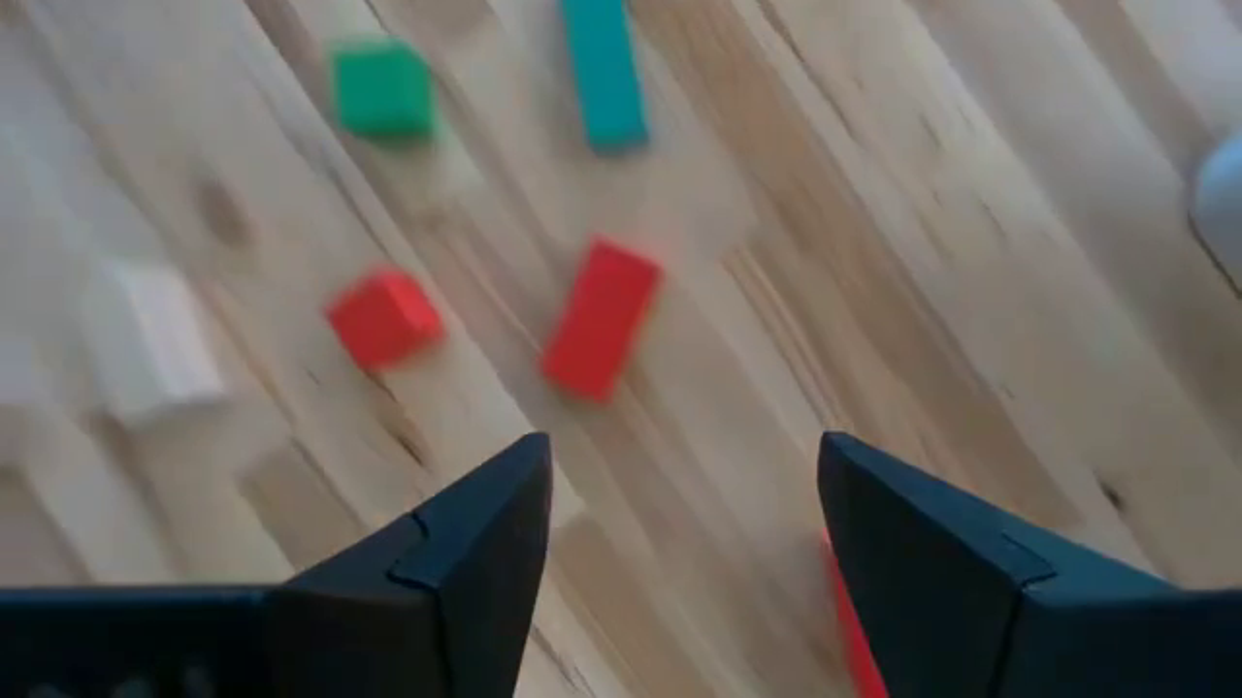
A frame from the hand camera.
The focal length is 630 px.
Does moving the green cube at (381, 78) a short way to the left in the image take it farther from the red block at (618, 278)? Yes
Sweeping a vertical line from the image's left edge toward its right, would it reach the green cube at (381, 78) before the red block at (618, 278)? Yes
